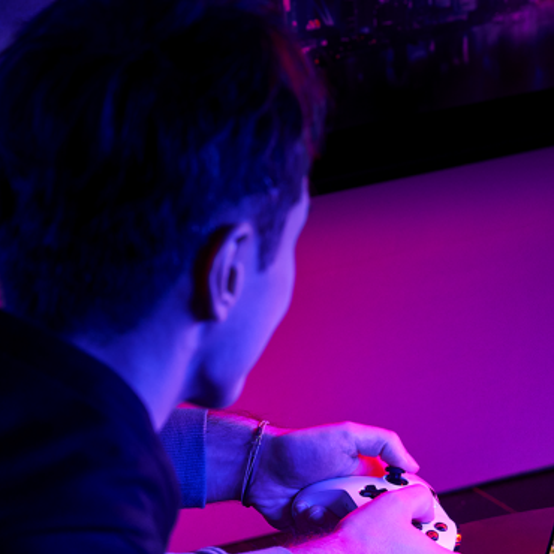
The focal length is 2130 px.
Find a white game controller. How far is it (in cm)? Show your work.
Pixel: (361, 493)
Edge pixels: (292, 499), (455, 523)
Apparent size = √((455 - 292)² + (523 - 499)²) = 165 px
Real size ≈ 14.1 cm
Depth = focal length × real size / apparent size = 2130 × 14.1 / 165 = 182.0 cm
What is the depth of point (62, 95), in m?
1.212
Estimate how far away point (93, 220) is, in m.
1.215
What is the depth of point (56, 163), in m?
1.213
